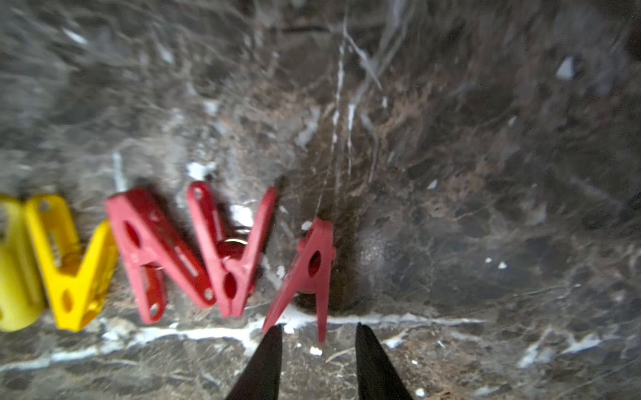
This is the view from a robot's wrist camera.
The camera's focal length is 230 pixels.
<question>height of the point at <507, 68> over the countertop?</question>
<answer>0.0 cm</answer>
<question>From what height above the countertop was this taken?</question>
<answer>9.4 cm</answer>
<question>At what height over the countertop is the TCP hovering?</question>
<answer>1.8 cm</answer>
